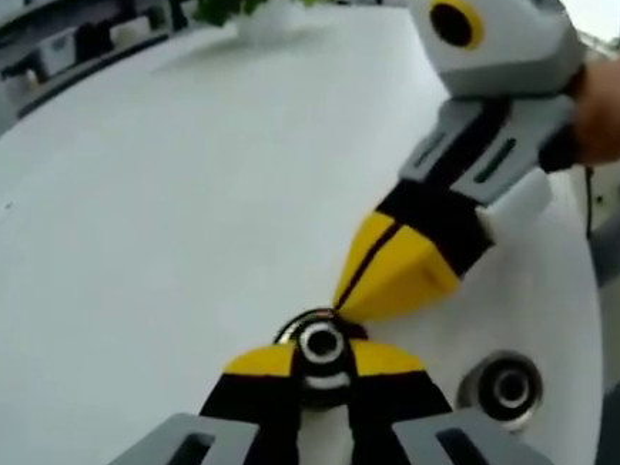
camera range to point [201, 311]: 162 millimetres
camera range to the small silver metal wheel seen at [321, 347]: 127 millimetres
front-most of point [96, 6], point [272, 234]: point [272, 234]
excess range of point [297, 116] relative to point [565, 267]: 160 millimetres
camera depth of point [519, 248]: 175 millimetres
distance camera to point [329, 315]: 135 millimetres
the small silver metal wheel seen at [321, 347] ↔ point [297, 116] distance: 262 millimetres
